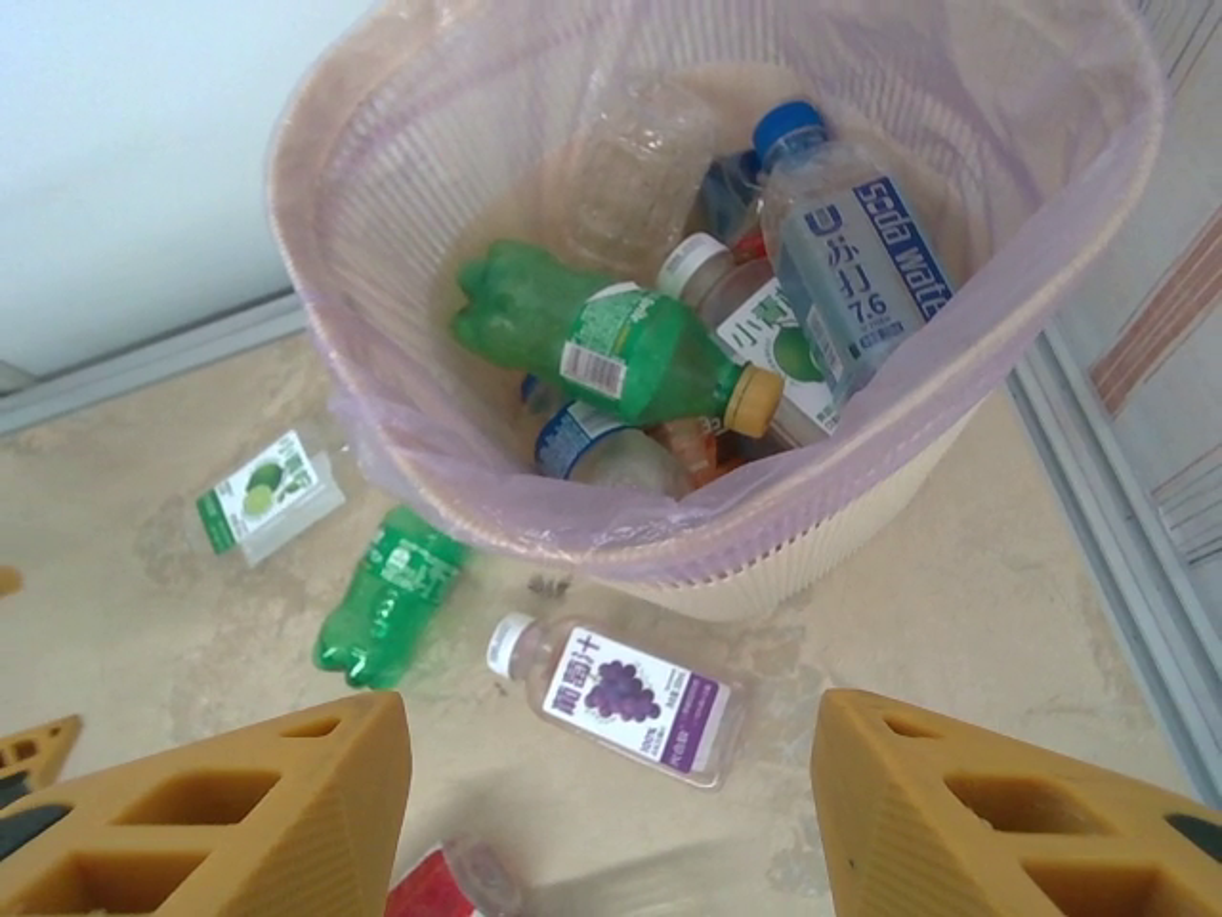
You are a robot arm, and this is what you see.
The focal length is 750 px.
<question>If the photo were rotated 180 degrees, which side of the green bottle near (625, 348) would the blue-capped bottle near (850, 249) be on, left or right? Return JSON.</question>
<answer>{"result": "left"}</answer>
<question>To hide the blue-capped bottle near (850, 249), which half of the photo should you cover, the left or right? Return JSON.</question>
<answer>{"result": "right"}</answer>
